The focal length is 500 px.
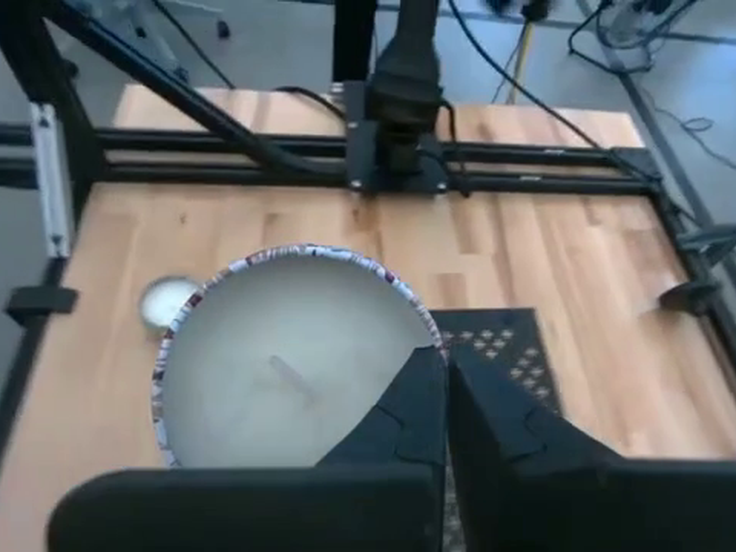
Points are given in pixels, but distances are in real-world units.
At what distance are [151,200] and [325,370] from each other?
537 mm

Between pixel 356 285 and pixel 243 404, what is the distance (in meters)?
0.040

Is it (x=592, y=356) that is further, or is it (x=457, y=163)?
(x=457, y=163)

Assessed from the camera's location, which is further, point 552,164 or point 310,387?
point 552,164

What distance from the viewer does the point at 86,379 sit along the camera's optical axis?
1.531 feet

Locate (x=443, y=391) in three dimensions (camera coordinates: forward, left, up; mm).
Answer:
(79, -12, -19)

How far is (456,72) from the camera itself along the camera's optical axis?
2.169 m

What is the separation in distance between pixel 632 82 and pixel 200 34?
2.023 m

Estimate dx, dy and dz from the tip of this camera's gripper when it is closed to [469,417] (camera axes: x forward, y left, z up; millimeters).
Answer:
(-30, 1, -3)

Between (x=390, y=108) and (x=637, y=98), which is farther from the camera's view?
(x=637, y=98)

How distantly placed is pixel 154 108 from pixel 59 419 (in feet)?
1.348

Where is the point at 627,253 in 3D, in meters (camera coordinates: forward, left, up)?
(0.612, -0.331, 0.028)

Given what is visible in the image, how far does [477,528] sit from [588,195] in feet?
2.200

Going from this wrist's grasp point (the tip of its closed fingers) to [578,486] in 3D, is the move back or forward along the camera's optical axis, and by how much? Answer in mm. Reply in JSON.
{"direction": "back", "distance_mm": 64}

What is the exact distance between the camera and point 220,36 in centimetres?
221.4

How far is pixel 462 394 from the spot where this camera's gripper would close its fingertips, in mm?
27

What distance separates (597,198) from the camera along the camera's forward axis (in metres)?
0.662

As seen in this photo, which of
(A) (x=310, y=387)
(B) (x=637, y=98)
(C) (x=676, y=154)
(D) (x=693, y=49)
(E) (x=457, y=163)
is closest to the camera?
(A) (x=310, y=387)

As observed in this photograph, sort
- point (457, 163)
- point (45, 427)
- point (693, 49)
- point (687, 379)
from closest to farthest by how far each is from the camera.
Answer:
point (45, 427)
point (687, 379)
point (457, 163)
point (693, 49)

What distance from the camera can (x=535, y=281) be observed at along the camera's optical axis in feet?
1.883

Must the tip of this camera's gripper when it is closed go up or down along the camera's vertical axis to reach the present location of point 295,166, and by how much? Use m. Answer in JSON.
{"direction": "up", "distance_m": 0.151}

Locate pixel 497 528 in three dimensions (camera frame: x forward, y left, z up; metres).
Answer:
(0.066, -0.018, -0.034)

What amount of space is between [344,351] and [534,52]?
265.6 cm

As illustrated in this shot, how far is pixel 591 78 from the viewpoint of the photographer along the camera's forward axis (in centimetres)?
231.1

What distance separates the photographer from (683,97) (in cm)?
230.3

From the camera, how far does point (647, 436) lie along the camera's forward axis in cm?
47.8

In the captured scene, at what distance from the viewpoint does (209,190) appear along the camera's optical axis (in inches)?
23.88
